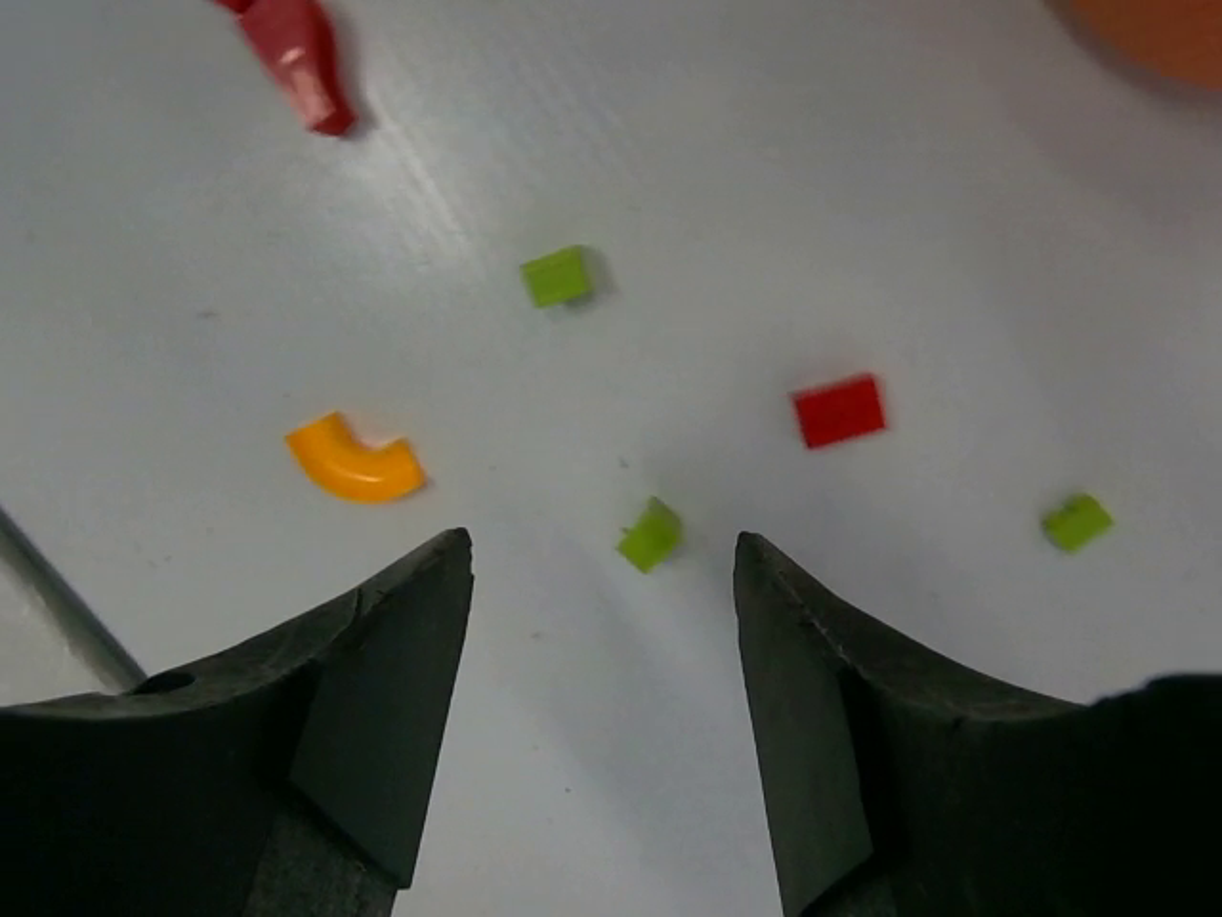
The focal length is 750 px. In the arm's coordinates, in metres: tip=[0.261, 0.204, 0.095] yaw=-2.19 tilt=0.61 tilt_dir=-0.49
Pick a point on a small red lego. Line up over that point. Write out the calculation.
Small red lego: pixel (842, 411)
Where the gripper would land: (635, 439)
Gap right in the image ~ 0.060 m
Gap up in the image ~ 0.012 m
Image right, in the arm's axes = (cos(yaw), sin(yaw)) = (cos(-2.19), sin(-2.19)) = (-0.580, -0.814)
Image up, in the arm's axes = (-sin(yaw), cos(yaw)) = (0.814, -0.580)
Move = gap right * image right + gap up * image up = 0.060 * (-0.580, -0.814) + 0.012 * (0.814, -0.580) = (-0.025, -0.056) m
New position = tip + move = (0.261, 0.204) + (-0.025, -0.056) = (0.236, 0.148) m
Distance to move = sqrt((-0.025)**2 + (-0.056)**2) = 0.061 m
Lined up before moving (within 0.02 m)? 0.061 >= 0.02, so no
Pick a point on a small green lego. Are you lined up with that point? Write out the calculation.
Small green lego: pixel (655, 535)
Where the gripper would land: (635, 439)
Gap right in the image ~ 0.007 m
Gap up in the image ~ -0.026 m
Image right, in the arm's axes = (cos(yaw), sin(yaw)) = (cos(-2.19), sin(-2.19)) = (-0.580, -0.814)
Image up, in the arm's axes = (-sin(yaw), cos(yaw)) = (0.814, -0.580)
Move = gap right * image right + gap up * image up = 0.007 * (-0.580, -0.814) + (-0.026) * (0.814, -0.580) = (-0.025, 0.009) m
New position = tip + move = (0.261, 0.204) + (-0.025, 0.009) = (0.236, 0.213) m
Distance to move = sqrt((-0.025)**2 + 0.009**2) = 0.027 m
Lined up (within 0.02 m)? 0.027 >= 0.02, so no
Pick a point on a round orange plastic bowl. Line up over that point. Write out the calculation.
Round orange plastic bowl: pixel (1169, 37)
Where the gripper would land: (635, 439)
Gap right in the image ~ 0.126 m
Gap up in the image ~ 0.104 m
Image right, in the arm's axes = (cos(yaw), sin(yaw)) = (cos(-2.19), sin(-2.19)) = (-0.580, -0.814)
Image up, in the arm's axes = (-sin(yaw), cos(yaw)) = (0.814, -0.580)
Move = gap right * image right + gap up * image up = 0.126 * (-0.580, -0.814) + 0.104 * (0.814, -0.580) = (0.012, -0.163) m
New position = tip + move = (0.261, 0.204) + (0.012, -0.163) = (0.273, 0.041) m
Distance to move = sqrt(0.012**2 + (-0.163)**2) = 0.163 m
Lined up before moving (within 0.02 m)? 0.163 >= 0.02, so no
